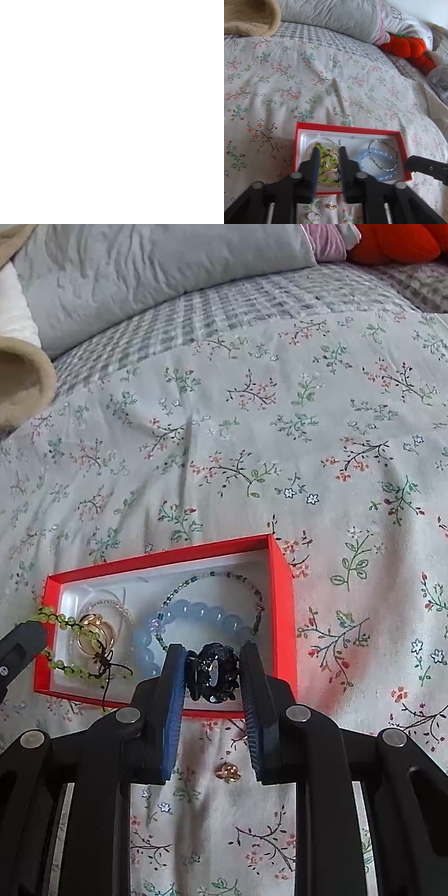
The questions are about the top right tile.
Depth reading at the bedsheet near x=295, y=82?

~30.7 centimeters

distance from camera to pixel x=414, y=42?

~59.9 centimeters

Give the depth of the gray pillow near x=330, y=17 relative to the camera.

~49.2 centimeters

